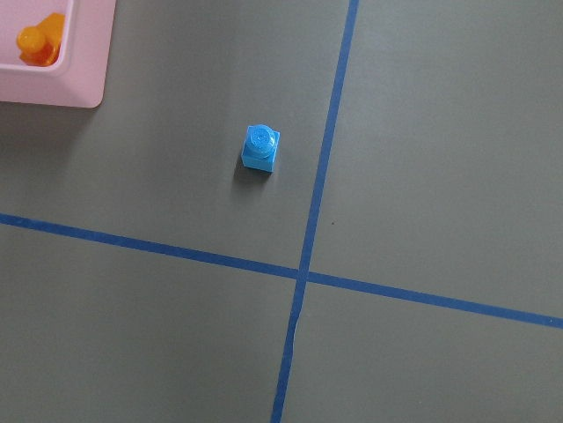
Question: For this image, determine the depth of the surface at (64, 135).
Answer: ~41.2 cm.

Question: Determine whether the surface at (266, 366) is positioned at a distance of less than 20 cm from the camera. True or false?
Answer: False.

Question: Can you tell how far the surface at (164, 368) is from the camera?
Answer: ~38.5 cm.

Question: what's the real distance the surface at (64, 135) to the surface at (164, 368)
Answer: ~25.2 cm.

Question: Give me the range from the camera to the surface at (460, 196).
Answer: ~42.2 cm.

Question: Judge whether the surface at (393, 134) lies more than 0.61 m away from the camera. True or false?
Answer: False.

